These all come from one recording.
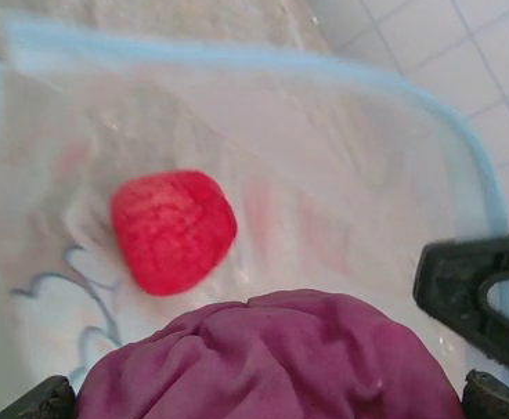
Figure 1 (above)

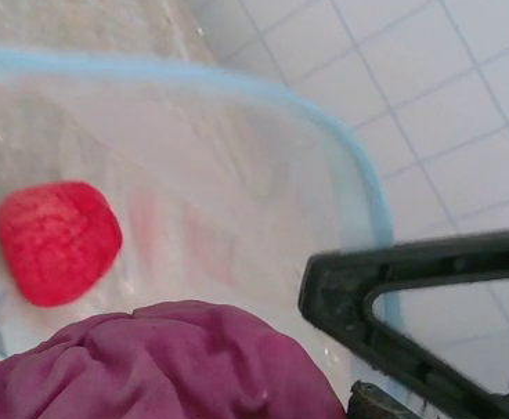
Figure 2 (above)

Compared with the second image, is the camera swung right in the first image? no
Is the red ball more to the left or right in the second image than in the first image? left
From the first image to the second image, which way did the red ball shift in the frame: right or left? left
